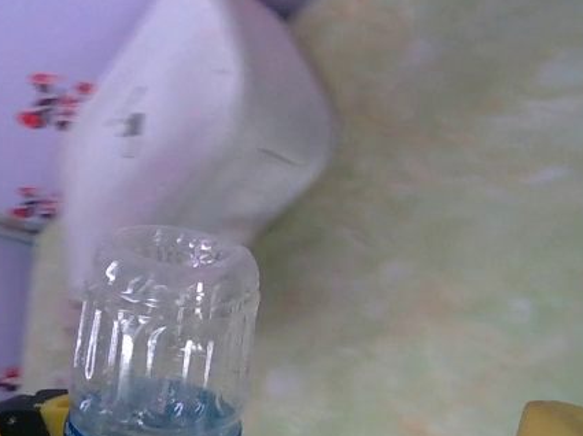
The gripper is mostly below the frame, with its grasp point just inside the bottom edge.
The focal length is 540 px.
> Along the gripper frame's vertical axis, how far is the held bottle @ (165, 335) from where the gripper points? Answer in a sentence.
The up/down move of the end effector in its own frame that lines it up with the held bottle @ (165, 335) is 4 cm down.
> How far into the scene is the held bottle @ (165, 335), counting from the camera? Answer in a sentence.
The image puts the held bottle at a depth of 19 cm.
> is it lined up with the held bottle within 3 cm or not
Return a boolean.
false
